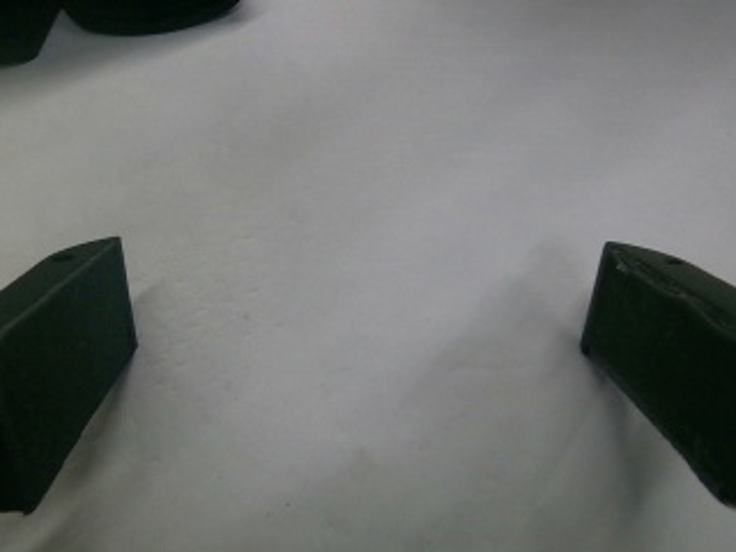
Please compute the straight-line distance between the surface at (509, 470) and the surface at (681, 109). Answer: 0.105 m
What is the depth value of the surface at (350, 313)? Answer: 0.102 m
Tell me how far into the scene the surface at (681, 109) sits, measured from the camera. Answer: 0.136 m
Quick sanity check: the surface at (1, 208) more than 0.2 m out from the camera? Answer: no
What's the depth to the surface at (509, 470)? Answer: 0.092 m
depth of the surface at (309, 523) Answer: 0.085 m
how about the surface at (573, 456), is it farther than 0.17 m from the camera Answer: no
